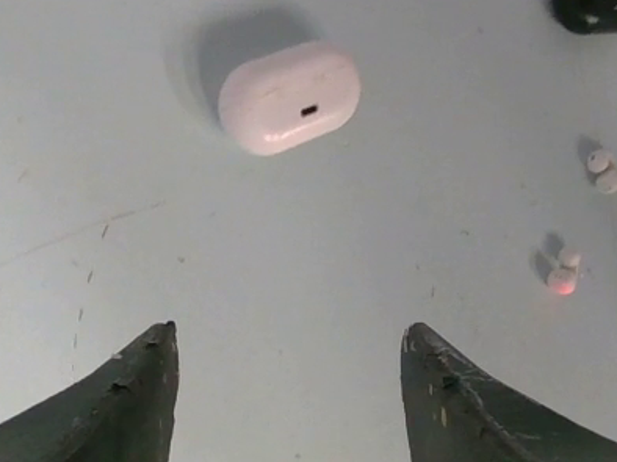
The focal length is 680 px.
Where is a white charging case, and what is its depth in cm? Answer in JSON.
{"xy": [292, 91], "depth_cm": 28.2}
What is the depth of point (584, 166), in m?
0.409
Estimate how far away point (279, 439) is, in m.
0.323
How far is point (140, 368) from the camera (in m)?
0.113
